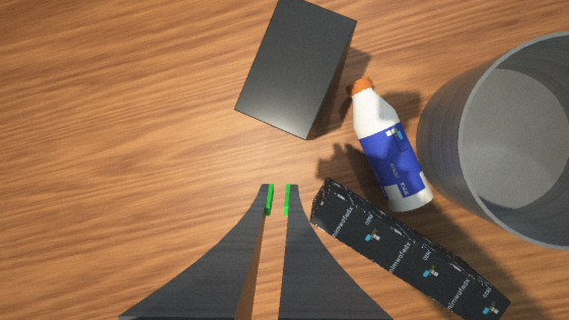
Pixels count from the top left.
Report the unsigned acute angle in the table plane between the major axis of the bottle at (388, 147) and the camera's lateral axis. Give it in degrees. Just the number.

66

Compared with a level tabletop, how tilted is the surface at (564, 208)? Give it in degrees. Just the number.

89

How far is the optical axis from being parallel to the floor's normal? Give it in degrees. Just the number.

10

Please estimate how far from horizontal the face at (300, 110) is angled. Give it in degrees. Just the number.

0

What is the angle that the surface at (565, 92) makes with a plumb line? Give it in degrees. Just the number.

1

